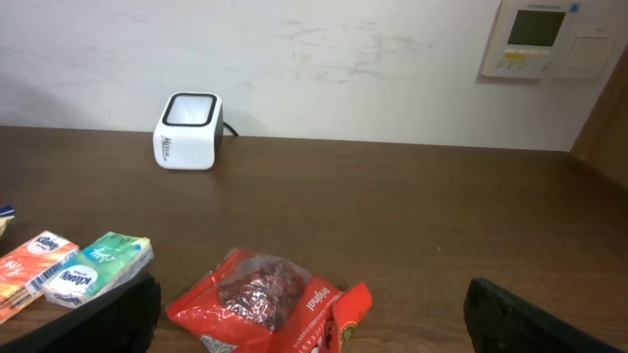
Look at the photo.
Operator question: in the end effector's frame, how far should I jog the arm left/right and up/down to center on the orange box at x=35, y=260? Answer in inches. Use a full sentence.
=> To center the orange box at x=35, y=260 on the tool axis, the gripper moves 9.7 inches to the left and 4.5 inches down.
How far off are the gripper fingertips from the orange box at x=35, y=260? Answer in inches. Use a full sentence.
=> From the fingertips, the distance to the orange box at x=35, y=260 comes to 12.3 inches.
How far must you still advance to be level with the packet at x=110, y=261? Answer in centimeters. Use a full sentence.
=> For the fingertips to be even with the packet at x=110, y=261, the arm must advance 15.5 centimeters.
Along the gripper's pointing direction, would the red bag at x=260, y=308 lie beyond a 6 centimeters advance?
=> yes
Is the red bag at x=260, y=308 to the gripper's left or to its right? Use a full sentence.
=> To line up with the red bag at x=260, y=308, the gripper must shift left.
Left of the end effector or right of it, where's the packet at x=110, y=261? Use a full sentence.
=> Relative to the gripper, the packet at x=110, y=261 is on the left.
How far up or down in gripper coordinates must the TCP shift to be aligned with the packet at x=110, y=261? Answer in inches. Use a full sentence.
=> The TCP, moving up or down in the gripper's frame to center on the packet at x=110, y=261, needs to go 4.7 inches down.
